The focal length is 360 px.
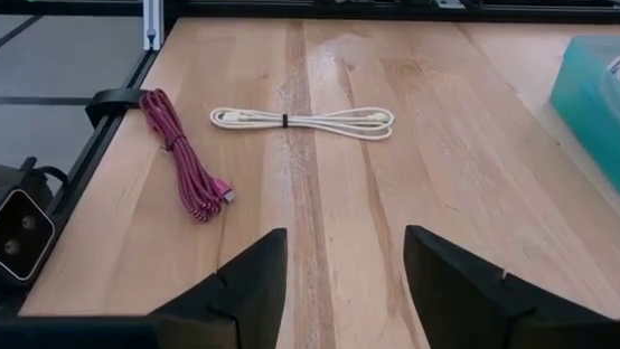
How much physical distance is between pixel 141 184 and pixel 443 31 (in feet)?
1.549

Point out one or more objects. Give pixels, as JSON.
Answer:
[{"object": "cream bundled cord", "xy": [302, 118]}, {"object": "maroon braided cord", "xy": [179, 159]}]

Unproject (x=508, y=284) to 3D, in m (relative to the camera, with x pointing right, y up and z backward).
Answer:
(0.038, -0.021, -0.068)

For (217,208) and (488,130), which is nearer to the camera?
(217,208)

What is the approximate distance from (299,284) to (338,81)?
0.264 meters

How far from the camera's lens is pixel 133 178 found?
296mm

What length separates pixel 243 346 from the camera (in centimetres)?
6.1

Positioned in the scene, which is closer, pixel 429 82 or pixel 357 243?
pixel 357 243

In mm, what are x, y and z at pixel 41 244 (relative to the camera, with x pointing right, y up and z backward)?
(-171, -45, -228)

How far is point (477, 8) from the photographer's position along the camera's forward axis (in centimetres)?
56.4

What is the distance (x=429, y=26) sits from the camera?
1.816ft

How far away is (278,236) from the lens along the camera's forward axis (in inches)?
3.84

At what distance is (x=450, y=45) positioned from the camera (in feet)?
1.669

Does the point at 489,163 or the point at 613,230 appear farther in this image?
the point at 489,163

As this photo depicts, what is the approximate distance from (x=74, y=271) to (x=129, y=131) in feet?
0.495

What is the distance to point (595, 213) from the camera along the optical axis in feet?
0.941

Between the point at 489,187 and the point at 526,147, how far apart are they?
0.259 feet

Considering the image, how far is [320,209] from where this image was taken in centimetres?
27.9
